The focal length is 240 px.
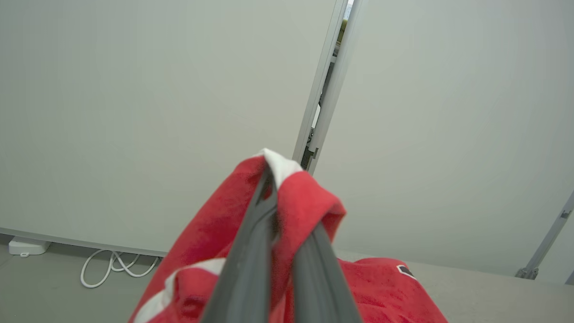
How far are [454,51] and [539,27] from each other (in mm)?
280

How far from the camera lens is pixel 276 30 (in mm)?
561

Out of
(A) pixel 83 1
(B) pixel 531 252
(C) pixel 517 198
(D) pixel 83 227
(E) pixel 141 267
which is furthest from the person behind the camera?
(B) pixel 531 252

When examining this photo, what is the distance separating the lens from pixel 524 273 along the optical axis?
975 millimetres

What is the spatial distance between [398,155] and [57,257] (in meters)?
1.087

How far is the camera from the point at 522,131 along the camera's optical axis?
28.98 inches

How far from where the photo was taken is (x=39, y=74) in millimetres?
517

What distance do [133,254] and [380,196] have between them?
833mm

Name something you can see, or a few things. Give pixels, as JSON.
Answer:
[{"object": "fabric", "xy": [297, 199]}]

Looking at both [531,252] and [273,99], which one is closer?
[273,99]

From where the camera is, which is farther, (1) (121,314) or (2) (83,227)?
(2) (83,227)

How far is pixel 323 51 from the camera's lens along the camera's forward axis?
0.591 m

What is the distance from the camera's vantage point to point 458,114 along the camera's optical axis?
689 millimetres

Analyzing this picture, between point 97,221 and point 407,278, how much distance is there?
788mm

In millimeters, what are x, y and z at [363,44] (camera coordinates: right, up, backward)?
(195, 301, -595)

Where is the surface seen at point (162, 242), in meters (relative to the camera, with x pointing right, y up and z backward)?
(-0.379, -0.246, -0.705)

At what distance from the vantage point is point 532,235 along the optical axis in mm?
912

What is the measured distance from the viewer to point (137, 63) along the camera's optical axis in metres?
0.542
